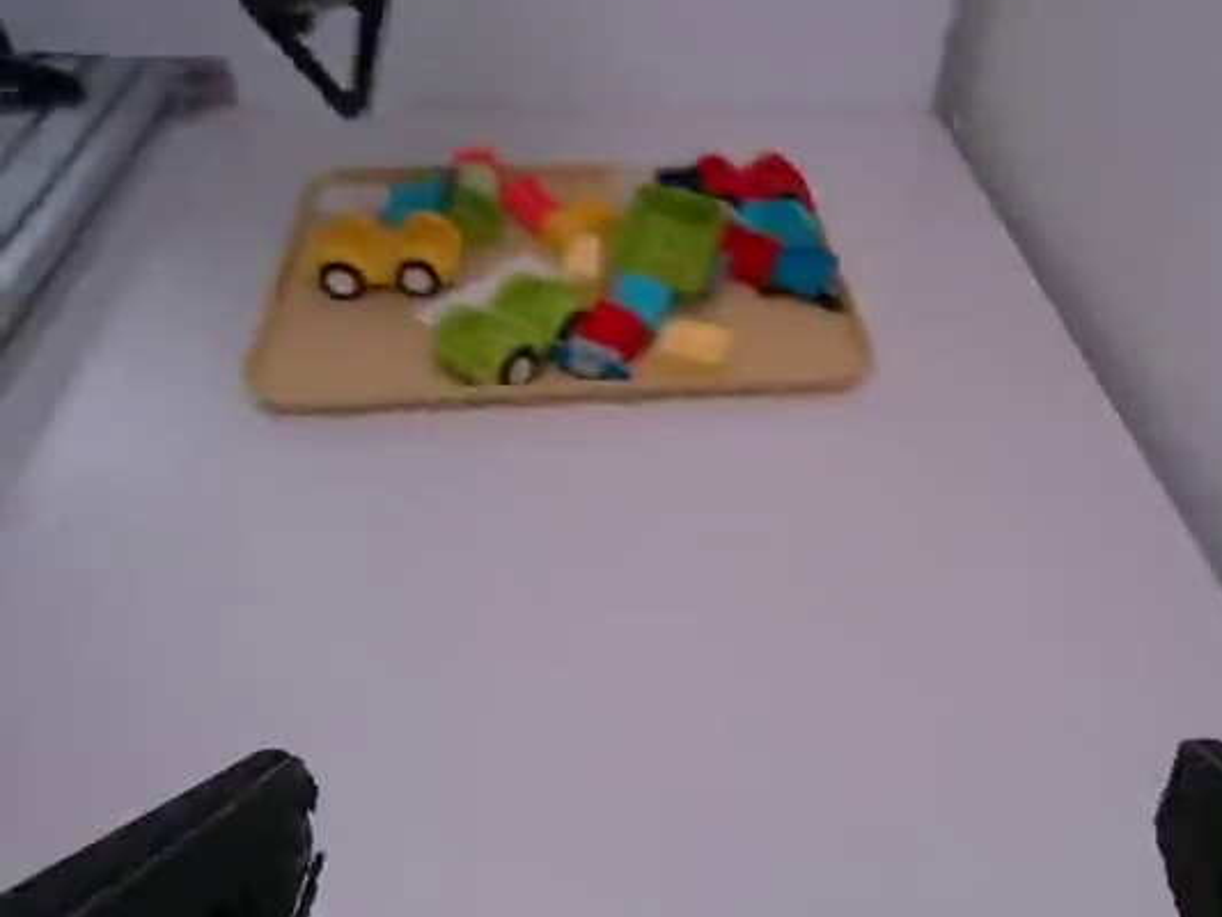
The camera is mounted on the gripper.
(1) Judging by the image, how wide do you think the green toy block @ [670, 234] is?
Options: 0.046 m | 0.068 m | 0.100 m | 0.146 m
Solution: 0.068 m
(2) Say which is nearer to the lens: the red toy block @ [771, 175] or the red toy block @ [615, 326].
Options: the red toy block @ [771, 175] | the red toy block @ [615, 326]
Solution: the red toy block @ [615, 326]
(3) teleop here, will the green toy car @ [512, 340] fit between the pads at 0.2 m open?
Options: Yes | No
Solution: Yes
